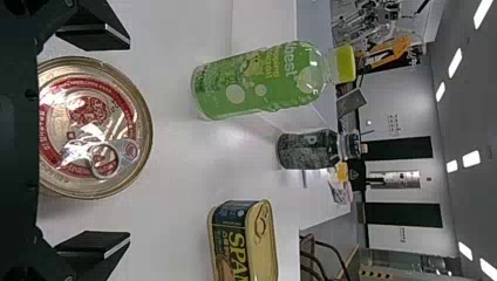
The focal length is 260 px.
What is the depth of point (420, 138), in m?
5.806
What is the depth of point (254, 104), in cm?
24.0
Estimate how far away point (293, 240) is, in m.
0.484
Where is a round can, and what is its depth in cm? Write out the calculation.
Position in the image: (94, 108)
Endpoints: (95, 59), (96, 198)
Span in the image = sqrt((96 - 95)^2 + (198 - 59)^2) = 139 px
Real span: about 7.4 cm
Depth = focal length * real span / span in the image = 260 * 7.4 / 139 = 13.8 cm
